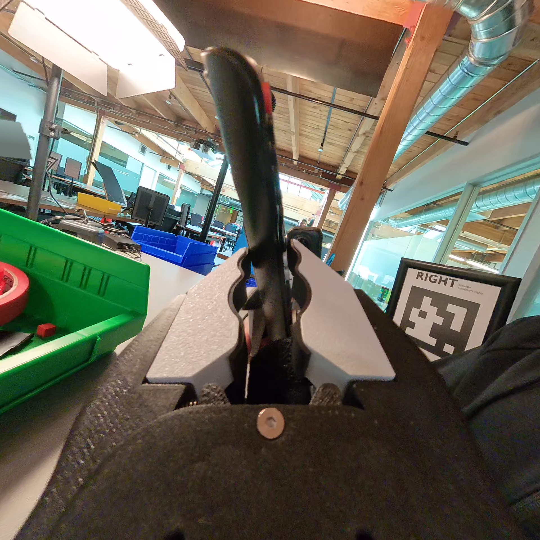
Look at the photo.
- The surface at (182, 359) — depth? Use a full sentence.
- Looking through the camera, the surface at (182, 359) is about 6.8 centimetres away.
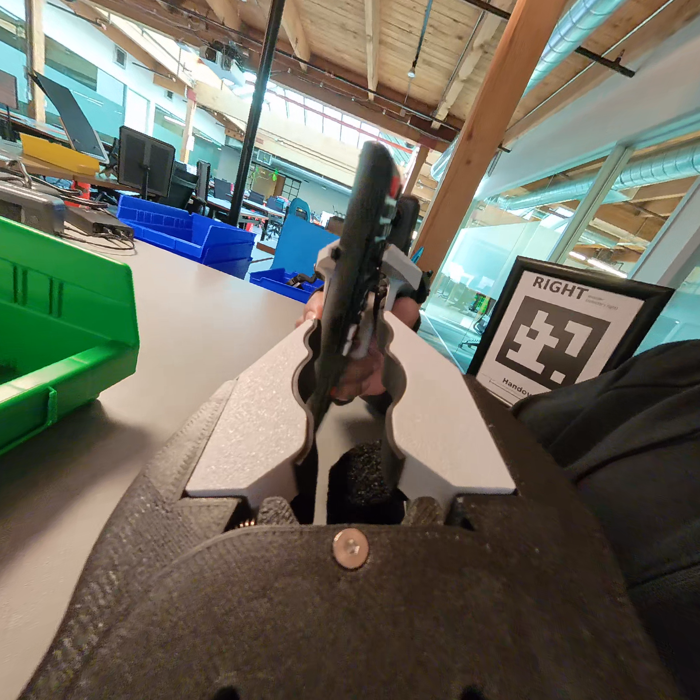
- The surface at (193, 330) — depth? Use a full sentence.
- Looking through the camera, the surface at (193, 330) is about 35.9 centimetres away.
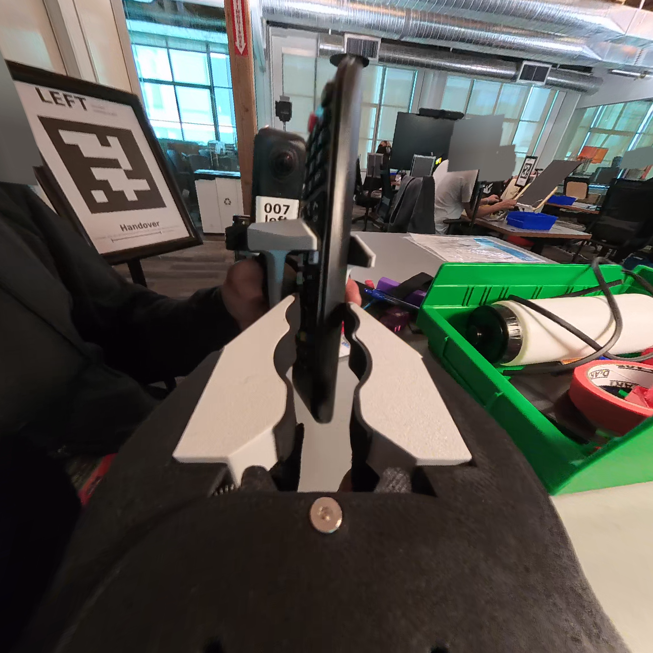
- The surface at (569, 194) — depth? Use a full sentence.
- Looking through the camera, the surface at (569, 194) is about 412.6 centimetres away.
